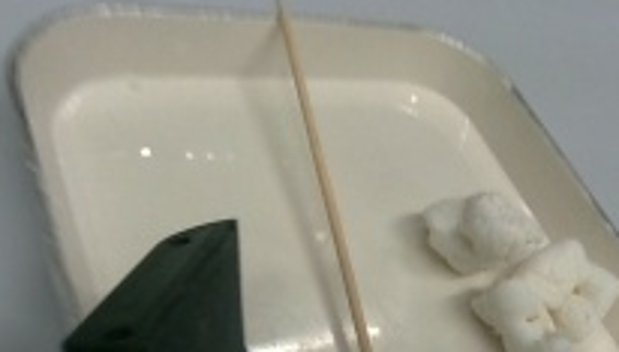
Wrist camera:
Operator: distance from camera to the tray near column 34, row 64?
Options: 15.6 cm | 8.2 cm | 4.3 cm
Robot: 15.6 cm
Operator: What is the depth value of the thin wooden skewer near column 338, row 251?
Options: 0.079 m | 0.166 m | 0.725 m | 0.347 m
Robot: 0.166 m
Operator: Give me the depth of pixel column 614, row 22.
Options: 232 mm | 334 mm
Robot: 334 mm
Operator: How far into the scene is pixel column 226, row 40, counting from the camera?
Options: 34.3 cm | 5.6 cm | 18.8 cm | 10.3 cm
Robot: 18.8 cm
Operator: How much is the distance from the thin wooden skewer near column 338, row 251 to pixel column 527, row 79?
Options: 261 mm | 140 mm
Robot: 140 mm
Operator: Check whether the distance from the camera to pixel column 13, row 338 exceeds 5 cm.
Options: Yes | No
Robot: Yes
